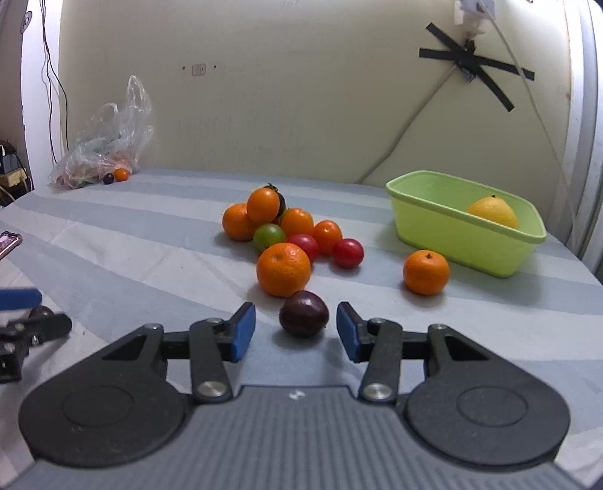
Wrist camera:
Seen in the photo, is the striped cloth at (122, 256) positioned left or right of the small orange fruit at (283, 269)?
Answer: Left
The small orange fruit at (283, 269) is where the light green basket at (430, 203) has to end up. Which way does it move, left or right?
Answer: Left
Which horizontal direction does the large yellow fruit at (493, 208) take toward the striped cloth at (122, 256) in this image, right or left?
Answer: Left
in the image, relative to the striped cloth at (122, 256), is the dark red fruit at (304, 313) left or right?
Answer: Right
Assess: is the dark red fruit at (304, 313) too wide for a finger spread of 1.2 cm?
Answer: Yes
